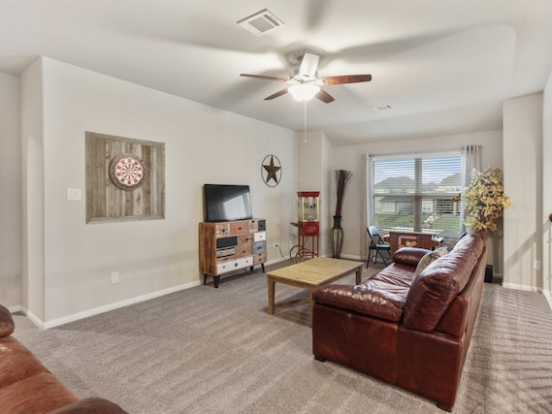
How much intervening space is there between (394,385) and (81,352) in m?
2.44

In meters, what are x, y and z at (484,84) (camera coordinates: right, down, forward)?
(2.47, -1.45, 3.74)

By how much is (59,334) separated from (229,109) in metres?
3.52

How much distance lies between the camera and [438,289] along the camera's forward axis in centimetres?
183

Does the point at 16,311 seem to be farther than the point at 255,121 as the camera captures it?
No

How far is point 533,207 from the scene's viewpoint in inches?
163

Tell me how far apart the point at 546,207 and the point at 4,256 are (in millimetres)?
6287

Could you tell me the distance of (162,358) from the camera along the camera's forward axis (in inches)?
99.6

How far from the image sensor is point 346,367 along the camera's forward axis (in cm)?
234

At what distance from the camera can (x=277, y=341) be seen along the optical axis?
2781mm

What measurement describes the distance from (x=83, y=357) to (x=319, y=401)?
189 centimetres

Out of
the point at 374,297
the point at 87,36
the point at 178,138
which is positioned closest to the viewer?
the point at 374,297

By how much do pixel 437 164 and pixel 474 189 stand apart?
1.25 m

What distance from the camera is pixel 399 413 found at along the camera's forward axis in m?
1.85

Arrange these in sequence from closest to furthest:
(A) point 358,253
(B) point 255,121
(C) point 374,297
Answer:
(C) point 374,297 < (B) point 255,121 < (A) point 358,253

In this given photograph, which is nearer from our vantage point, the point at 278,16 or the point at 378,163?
the point at 278,16

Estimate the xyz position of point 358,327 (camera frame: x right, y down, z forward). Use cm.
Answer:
(57, 82, 218)

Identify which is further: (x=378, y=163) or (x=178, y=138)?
(x=378, y=163)

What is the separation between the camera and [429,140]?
5.67 meters

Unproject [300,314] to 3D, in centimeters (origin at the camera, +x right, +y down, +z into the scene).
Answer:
(26, 115, 339)

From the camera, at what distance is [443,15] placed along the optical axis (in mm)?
2321

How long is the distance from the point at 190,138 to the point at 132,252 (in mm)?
1714

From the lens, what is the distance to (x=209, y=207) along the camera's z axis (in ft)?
15.1
